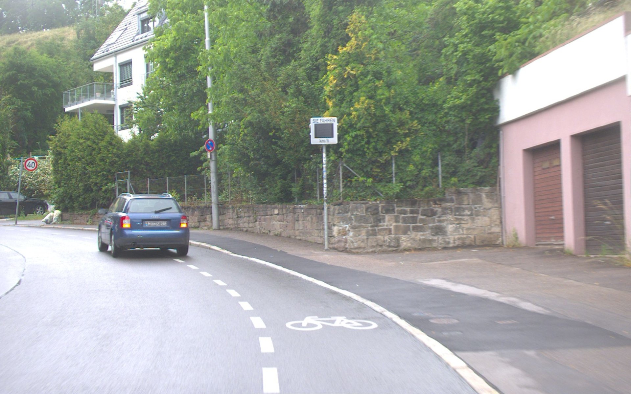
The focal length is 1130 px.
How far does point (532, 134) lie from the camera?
24.5 m

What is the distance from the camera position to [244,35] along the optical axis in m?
35.5

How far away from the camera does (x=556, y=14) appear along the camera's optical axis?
2549cm

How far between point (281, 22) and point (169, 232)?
1498cm

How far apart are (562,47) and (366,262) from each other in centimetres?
639

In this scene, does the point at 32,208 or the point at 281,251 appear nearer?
the point at 281,251

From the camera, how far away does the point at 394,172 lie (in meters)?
27.3

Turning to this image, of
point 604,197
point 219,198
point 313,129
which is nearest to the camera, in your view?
point 604,197

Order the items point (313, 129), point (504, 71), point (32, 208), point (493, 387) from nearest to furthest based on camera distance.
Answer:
point (493, 387), point (504, 71), point (313, 129), point (32, 208)

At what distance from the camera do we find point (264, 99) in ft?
101

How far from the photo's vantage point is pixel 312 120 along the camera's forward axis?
93.4ft

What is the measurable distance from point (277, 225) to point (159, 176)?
15746mm

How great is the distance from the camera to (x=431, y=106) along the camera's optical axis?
27.7m

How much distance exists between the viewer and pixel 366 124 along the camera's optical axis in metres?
26.7

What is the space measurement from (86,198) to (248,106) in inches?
793

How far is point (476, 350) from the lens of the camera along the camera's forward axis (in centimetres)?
1026

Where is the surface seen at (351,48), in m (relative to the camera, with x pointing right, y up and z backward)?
(0.92, 3.49, -27.29)

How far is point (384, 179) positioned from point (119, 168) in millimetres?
21167

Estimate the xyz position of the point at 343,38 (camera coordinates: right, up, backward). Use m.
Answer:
(0.76, 3.89, -28.49)

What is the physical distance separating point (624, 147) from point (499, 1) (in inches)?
284

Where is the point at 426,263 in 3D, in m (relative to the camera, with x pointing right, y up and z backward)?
(2.18, -1.36, -21.84)

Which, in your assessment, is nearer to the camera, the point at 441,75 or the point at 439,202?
the point at 439,202

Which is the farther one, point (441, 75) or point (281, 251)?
point (441, 75)
